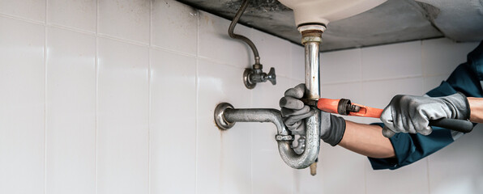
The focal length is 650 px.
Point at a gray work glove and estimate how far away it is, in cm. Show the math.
Location: (421, 112)
Edges: (381, 120), (468, 103)
Size in the image = √((468 − 381)² + (120 − 103)²) = 89 px
Real size ≈ 17.6 cm
Depth = focal length × real size ÷ size in the image = 650 × 17.6 ÷ 89 = 128.5 cm
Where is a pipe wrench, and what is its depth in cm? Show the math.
Location: (377, 112)
Edges: (301, 99), (472, 127)
Size in the image = √((472 − 301)² + (127 − 99)²) = 173 px
Real size ≈ 34.9 cm
Depth = focal length × real size ÷ size in the image = 650 × 34.9 ÷ 173 = 131.1 cm
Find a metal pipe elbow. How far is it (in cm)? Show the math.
Location: (282, 132)
Edges: (216, 107), (318, 149)
Size in the image = √((318 − 216)² + (149 − 107)²) = 110 px
Real size ≈ 24.7 cm
Depth = focal length × real size ÷ size in the image = 650 × 24.7 ÷ 110 = 146.0 cm
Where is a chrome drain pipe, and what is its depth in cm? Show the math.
Location: (313, 87)
Edges: (311, 24), (313, 175)
Size in the image = √((313 − 311)² + (175 − 24)²) = 151 px
Real size ≈ 32.1 cm
Depth = focal length × real size ÷ size in the image = 650 × 32.1 ÷ 151 = 138.2 cm
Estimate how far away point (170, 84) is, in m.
1.459
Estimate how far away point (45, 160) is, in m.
1.209
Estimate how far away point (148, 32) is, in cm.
142.0
